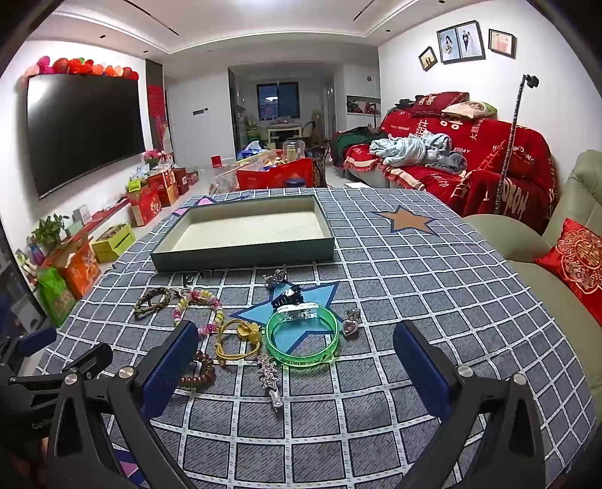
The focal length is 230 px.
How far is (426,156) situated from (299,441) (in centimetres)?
180.0

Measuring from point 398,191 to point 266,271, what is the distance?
1.630 feet

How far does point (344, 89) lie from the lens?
3.77 m

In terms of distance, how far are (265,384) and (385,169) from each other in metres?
1.78

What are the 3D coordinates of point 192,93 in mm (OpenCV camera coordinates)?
(-2163, -3443, 3626)

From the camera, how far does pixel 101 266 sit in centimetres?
140.2

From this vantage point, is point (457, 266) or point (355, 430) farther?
point (457, 266)

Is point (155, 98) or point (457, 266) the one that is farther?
point (155, 98)

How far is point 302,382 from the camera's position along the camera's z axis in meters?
0.18

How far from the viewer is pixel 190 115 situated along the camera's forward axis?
152.53 inches

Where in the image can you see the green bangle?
[303,339]

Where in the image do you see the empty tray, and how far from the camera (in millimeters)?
[245, 258], 332 millimeters

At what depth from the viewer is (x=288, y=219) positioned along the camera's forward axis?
0.47 metres

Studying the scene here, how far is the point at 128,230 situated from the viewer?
1.62m

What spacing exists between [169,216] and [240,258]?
0.36 meters

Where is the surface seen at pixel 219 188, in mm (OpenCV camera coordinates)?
(-350, -318, 1003)

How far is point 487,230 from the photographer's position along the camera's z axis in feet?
1.72

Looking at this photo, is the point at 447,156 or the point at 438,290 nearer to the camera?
the point at 438,290

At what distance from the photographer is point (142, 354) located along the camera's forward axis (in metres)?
0.20
